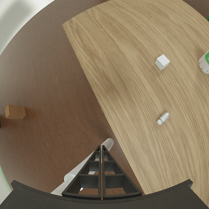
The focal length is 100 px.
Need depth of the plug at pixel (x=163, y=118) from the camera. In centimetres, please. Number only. 27.4
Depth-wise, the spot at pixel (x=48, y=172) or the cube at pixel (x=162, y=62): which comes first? cube at pixel (x=162, y=62)
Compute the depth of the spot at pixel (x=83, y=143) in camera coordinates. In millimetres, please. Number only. 1138
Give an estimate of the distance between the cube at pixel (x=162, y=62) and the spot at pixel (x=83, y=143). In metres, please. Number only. 1.127
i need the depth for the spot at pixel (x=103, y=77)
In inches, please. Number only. 14.0
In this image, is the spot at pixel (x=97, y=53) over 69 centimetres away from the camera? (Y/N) N
